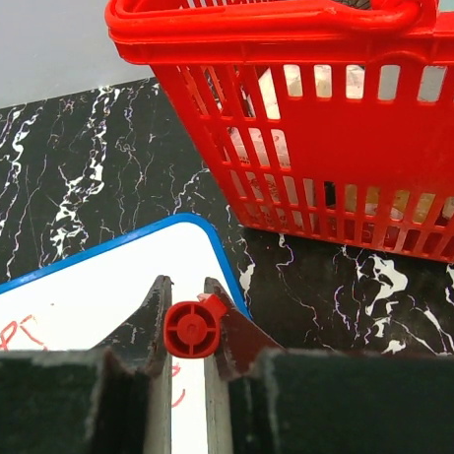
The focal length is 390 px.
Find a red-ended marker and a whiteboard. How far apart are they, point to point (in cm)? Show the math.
Red-ended marker: at (193, 321), depth: about 9.6 cm
Whiteboard: at (64, 306), depth: about 24.3 cm
Difference in the image plane: about 8.5 cm
Depth difference = 24.3 - 9.6 = 14.7 cm
Straight-line distance = sqrt(difference in the image plane^2 + depth difference^2) = sqrt(8.5^2 + 14.7^2) = 17.0 cm
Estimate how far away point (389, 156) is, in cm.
22.9
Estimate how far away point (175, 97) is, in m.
0.243
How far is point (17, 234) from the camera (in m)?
0.480
